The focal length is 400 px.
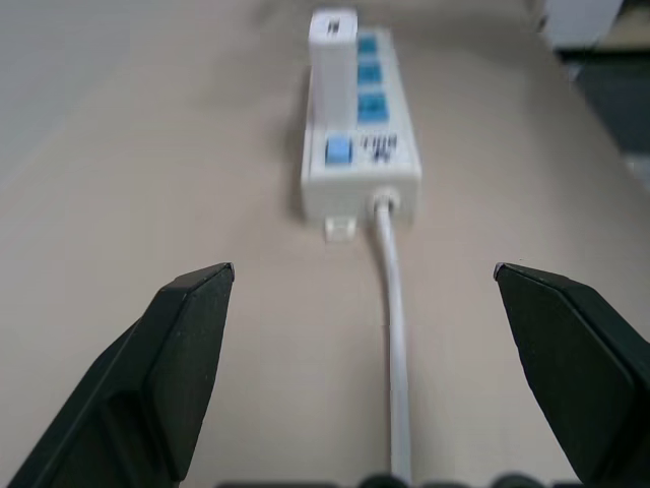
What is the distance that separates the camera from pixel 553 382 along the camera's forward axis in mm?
78

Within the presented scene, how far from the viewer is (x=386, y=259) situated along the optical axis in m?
0.19

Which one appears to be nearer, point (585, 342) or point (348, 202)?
point (585, 342)

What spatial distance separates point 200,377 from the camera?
3.13 inches

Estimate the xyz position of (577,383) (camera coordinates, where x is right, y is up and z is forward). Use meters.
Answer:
(0.044, -0.024, 0.069)

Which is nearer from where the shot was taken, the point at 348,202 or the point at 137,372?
the point at 137,372

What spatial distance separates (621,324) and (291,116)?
0.801 ft

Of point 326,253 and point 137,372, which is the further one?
point 326,253

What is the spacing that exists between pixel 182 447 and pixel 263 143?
0.21 meters

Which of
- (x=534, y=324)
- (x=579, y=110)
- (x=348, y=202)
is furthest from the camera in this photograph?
(x=579, y=110)

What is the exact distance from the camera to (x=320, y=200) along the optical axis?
0.638 ft

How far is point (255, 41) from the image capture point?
36.7 cm

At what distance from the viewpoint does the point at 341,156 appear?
188 mm

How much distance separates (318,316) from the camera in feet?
0.56

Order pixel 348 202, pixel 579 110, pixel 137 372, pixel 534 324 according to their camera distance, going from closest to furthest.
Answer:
pixel 137 372, pixel 534 324, pixel 348 202, pixel 579 110

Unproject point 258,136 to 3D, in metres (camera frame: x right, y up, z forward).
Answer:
(-0.043, 0.071, 0.261)

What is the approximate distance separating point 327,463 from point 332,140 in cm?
13.9

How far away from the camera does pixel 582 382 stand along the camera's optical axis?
6.8 centimetres

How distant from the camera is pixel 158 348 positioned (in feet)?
0.21

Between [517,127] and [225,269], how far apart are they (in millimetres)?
241

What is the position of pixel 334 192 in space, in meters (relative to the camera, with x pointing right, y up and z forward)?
(0.005, 0.025, 0.191)

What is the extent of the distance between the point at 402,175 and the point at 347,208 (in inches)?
1.25

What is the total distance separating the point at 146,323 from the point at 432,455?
112 mm
